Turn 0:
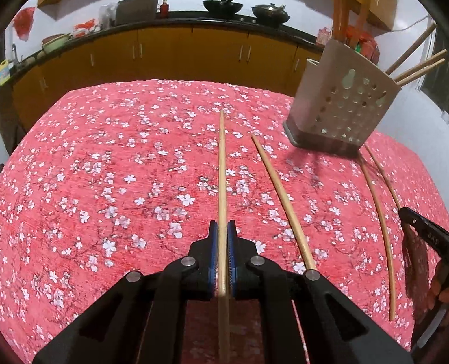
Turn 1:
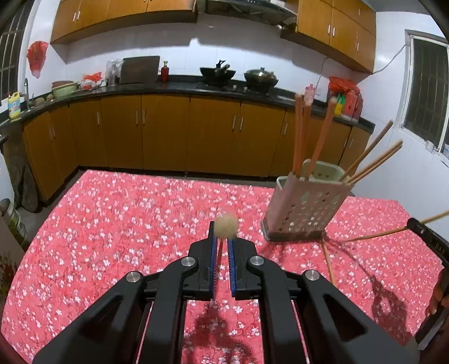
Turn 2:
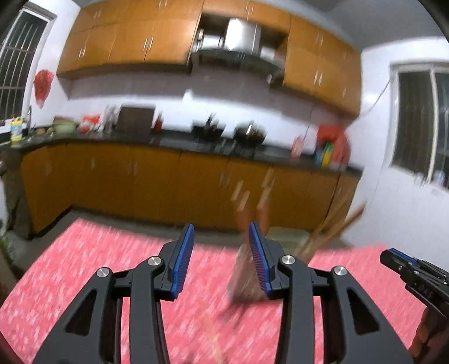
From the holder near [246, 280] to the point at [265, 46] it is 222.1 centimetres.
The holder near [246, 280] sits 26.9 centimetres from the camera.
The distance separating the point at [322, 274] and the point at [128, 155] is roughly 144.3 centimetres.
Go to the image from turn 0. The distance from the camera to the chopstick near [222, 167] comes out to 16.3 centimetres.
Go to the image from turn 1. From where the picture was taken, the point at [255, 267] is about 7.2 centimetres away.
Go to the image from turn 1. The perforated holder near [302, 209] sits 26.6 centimetres from the camera.
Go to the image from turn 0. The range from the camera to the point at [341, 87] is 14.0 centimetres.
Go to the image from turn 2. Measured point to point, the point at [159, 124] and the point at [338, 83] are 199.1 centimetres apart.
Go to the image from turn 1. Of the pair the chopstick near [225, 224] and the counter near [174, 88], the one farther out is the counter.
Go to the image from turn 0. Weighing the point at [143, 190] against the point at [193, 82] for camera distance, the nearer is the point at [143, 190].
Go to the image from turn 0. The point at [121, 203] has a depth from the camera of 12.7 centimetres.
